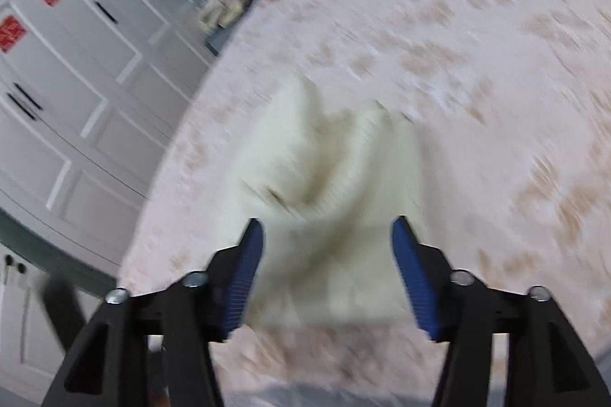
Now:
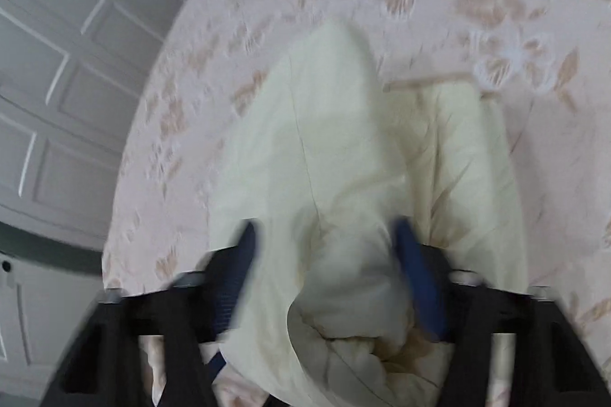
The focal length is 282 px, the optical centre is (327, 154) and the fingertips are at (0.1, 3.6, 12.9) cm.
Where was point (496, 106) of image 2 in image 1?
[411, 125]
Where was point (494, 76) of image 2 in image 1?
[422, 110]
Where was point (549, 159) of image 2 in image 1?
[459, 160]
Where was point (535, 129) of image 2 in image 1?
[449, 141]
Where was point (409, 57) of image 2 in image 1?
[359, 103]
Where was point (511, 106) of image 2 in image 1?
[430, 128]
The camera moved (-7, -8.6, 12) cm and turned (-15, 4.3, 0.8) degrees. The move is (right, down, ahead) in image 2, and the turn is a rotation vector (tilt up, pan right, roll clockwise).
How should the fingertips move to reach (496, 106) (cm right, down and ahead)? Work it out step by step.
In image 1: (411, 125)
Lens distortion: too large to triangulate
Depth by eye: about 23.8 cm
Right of the camera: about 16.6 cm
Down from the camera: about -4.7 cm
From the fingertips = (right, down, depth) - fingertips = (16.6, -4.7, 23.8) - (0.1, 3.6, 12.9) = (16.5, -8.3, 10.9) cm
Between the fingers? no
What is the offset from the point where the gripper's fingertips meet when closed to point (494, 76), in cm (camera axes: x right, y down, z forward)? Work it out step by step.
In image 1: (422, 110)
Lens distortion: too large to triangulate
Depth by eye: about 25.6 cm
Right of the camera: about 18.0 cm
Down from the camera: about -8.4 cm
From the fingertips = (right, down, depth) - fingertips = (18.0, -8.4, 25.6) - (0.1, 3.6, 12.9) = (17.9, -12.0, 12.7) cm
Between the fingers? no
